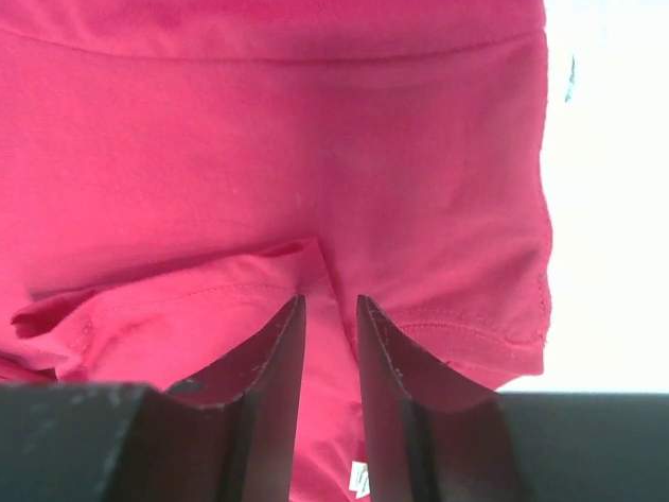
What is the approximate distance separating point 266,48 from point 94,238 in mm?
100

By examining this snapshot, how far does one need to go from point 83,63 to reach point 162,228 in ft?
0.188

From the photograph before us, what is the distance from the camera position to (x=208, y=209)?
0.146 meters

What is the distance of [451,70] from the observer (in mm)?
111

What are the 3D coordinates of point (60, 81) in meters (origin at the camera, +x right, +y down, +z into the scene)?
(-0.082, -0.051, 0.124)

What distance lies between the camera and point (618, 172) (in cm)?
12.2

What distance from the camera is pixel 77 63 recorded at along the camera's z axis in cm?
12.1

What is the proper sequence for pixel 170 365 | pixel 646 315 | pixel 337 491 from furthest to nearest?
1. pixel 337 491
2. pixel 170 365
3. pixel 646 315

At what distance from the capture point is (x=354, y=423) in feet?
0.686

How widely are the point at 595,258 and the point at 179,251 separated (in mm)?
149

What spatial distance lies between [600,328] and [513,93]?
0.099m

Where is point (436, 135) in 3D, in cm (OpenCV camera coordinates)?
(3.0, -3.4, 12.2)

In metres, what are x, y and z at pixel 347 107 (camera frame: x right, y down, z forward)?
(0.004, -0.042, 0.121)

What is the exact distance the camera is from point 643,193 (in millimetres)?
125

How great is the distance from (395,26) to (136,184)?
98mm

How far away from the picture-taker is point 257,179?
0.137 m

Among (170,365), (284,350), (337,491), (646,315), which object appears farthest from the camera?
(337,491)

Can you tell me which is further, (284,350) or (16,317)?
(16,317)

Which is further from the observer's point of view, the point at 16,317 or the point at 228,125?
the point at 16,317

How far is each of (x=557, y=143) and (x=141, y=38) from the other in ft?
0.397

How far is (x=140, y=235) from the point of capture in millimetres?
155

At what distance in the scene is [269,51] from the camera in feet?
0.367

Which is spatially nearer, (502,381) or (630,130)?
(630,130)
